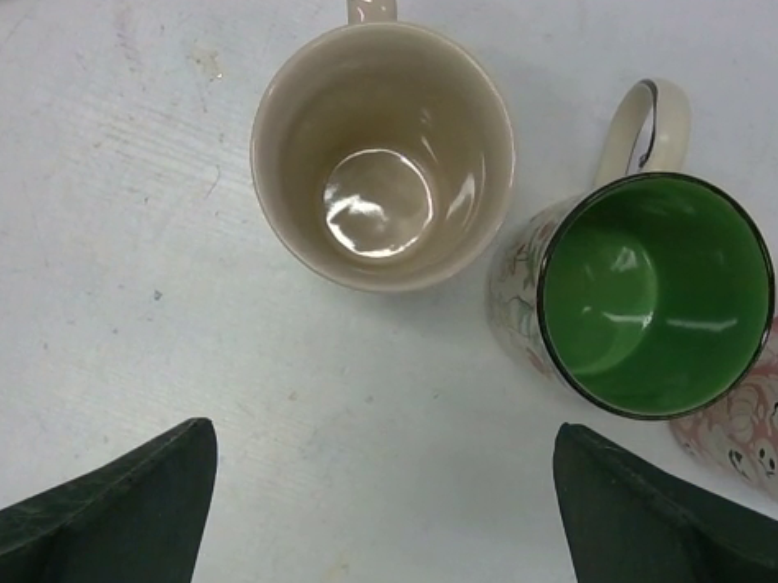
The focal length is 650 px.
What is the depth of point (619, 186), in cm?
25.9
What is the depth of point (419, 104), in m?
0.263
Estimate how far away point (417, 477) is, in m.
0.377
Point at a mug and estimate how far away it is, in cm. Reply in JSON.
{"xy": [384, 160], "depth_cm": 34.8}
